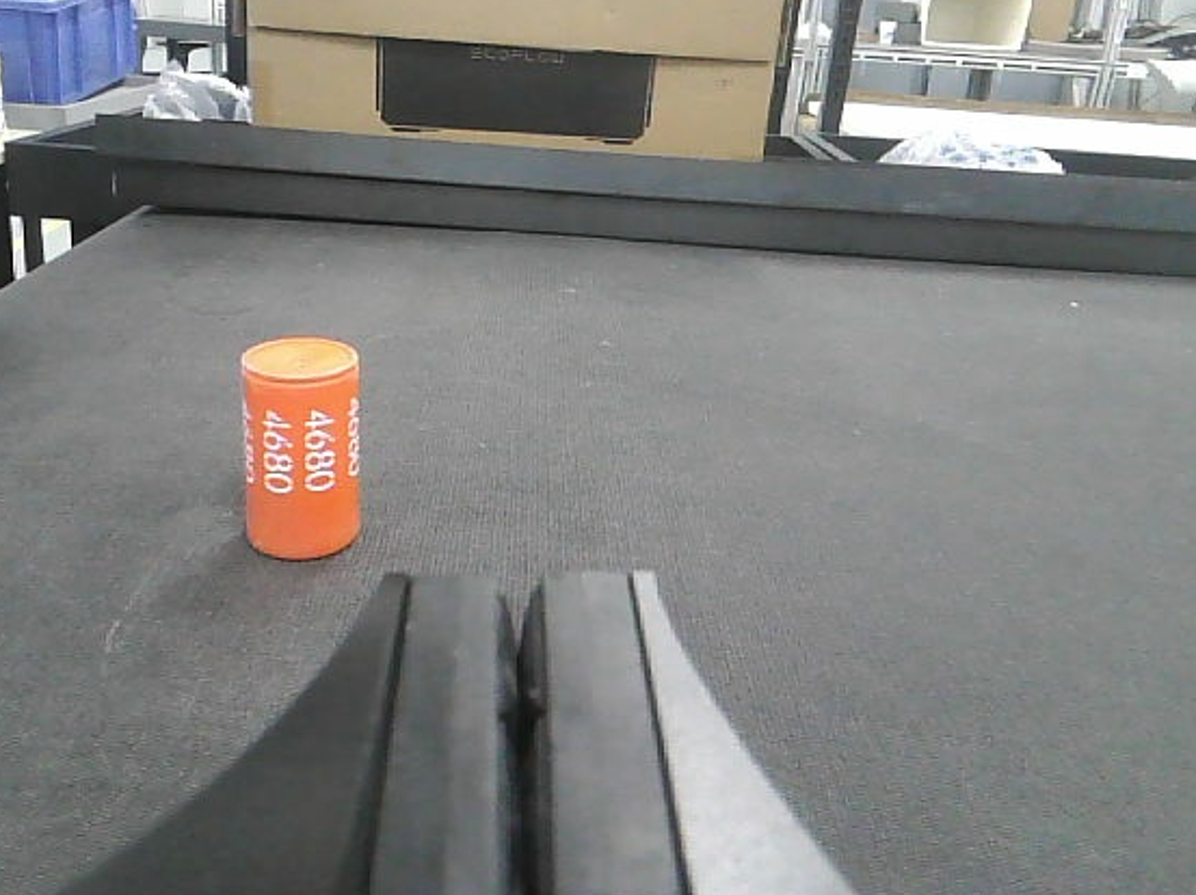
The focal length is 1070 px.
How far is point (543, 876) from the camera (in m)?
0.070
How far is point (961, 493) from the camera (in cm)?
51.6
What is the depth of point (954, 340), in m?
0.741
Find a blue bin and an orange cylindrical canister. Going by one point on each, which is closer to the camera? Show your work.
Blue bin: at (63, 29), depth ≈ 139.2 cm
Orange cylindrical canister: at (299, 377), depth ≈ 39.3 cm
Compare the depths: 39.3 < 139.2
Answer: orange cylindrical canister
